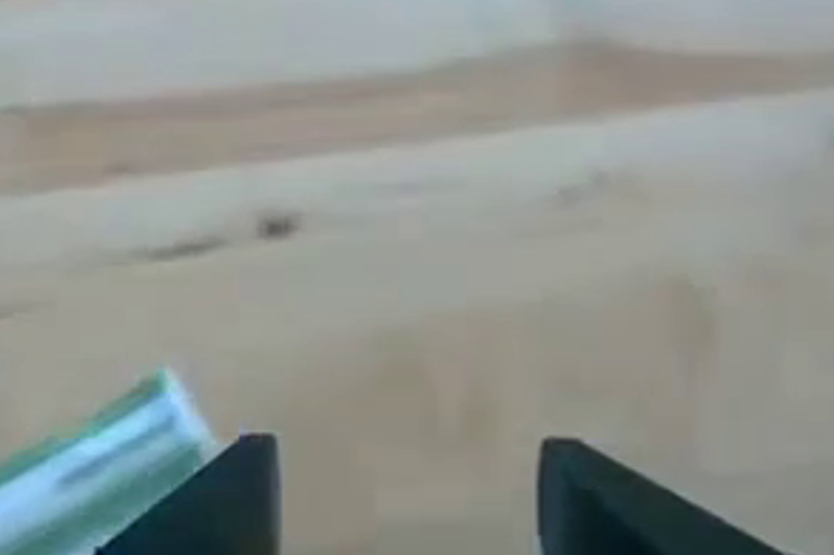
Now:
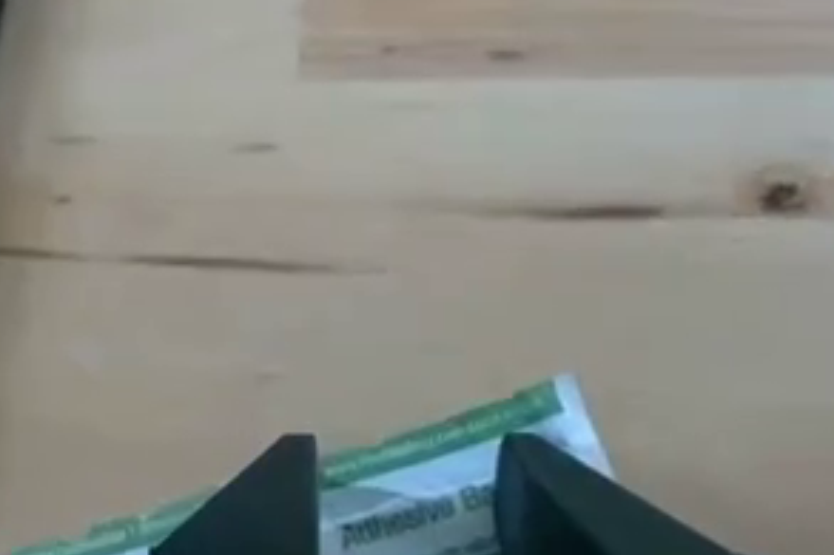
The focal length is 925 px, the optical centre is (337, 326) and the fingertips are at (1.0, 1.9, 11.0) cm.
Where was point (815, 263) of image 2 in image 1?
[295, 261]
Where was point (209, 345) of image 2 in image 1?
out of view
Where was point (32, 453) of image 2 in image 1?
out of view
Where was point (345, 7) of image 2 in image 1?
[16, 151]
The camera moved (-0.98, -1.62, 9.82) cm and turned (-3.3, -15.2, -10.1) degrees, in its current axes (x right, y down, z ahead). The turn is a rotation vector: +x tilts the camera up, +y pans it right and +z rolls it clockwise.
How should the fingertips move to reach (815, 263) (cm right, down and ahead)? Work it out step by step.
In image 1: (295, 261)
Lens distortion: small
With the camera's turn undone = (295, 261) rotated by (3.3, 15.2, 10.1) degrees = (560, 220)
Disparity in x = 560 − 815 = -255 px
Pixels from centre = 560 − 337 = 223 px
Depth = (focal length × move right − pixels from centre × move ahead) ÷ disparity = (925 × (-0.98) − 223 × 9.82) ÷ (-255) = (-906.5 − 2189.86) ÷ (-255) = -3096.36 ÷ (-255) = 12.1 cm
Right of the camera = (x − centre x) × depth ÷ focal length = (815 − 337) × 12.1 ÷ 925 = 6.3 cm
Down from the camera = (y − centre y) × depth ÷ focal length = (263 − 326) × 12.1 ÷ 925 = -0.8 cm
Offset = (right, down, depth) − fingertips = (6.3, -0.8, 12.1) − (1.0, 1.9, 11.0) = (5.3, -2.7, 1.1) cm
If I closed now, would that point be between the fingertips? no
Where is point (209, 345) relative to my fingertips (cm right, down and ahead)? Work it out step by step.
In image 1: out of view, so can't triangulate
Estimated depth ≈ 12.9 cm
Right of the camera = (x − centre x) × depth ÷ focal length = (209 − 337) × 12.9 ÷ 925 = -1.8 cm
Down from the camera = (y − centre y) × depth ÷ focal length = (345 − 326) × 12.9 ÷ 925 = 0.3 cm
Offset = (right, down, depth) − fingertips = (-1.8, 0.3, 12.9) − (1.0, 1.9, 11.0) = (-2.8, -1.6, 1.9) cm
If I closed now, would that point be between the fingertips? no
